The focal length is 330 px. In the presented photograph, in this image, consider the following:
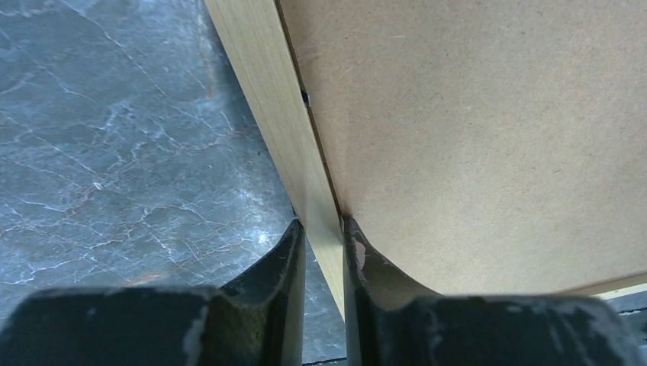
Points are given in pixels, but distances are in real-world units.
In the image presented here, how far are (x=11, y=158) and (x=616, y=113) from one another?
8.61 inches

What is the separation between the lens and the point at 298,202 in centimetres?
13.4

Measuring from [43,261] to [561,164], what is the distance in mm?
235

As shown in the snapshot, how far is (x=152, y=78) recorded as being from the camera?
99 millimetres

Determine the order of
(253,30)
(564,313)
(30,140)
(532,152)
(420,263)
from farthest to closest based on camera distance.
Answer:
(420,263)
(532,152)
(30,140)
(253,30)
(564,313)

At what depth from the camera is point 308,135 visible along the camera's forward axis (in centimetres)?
11.0

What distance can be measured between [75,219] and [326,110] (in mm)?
113

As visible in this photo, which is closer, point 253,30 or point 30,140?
point 253,30

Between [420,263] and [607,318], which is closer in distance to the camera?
[607,318]

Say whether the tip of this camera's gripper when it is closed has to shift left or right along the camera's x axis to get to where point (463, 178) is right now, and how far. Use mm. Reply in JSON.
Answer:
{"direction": "right", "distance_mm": 59}

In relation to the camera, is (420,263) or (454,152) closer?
(454,152)

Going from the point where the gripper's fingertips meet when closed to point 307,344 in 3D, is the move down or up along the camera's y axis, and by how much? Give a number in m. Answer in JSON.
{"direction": "down", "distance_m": 0.108}

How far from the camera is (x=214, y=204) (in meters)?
0.14

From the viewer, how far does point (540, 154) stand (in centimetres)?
13.5

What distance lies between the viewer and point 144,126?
0.360 ft

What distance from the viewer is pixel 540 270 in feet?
0.70

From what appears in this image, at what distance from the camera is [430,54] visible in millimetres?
98

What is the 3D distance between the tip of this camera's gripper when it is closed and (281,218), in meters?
0.02

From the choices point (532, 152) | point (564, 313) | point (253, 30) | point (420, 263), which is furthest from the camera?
point (420, 263)

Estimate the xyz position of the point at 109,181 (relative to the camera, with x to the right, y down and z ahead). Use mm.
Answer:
(-82, -1, 123)

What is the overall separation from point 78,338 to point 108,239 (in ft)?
0.45

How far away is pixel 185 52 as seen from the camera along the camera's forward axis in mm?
95

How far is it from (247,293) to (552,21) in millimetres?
113

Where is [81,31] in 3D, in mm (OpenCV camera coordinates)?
(-66, -41, 87)

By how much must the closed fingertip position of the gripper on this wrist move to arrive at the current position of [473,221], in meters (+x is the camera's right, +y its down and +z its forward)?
(0.074, 0.000, 0.014)

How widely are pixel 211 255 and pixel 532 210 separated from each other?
16.1cm

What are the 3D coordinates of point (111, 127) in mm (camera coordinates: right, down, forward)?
(-72, -19, 108)
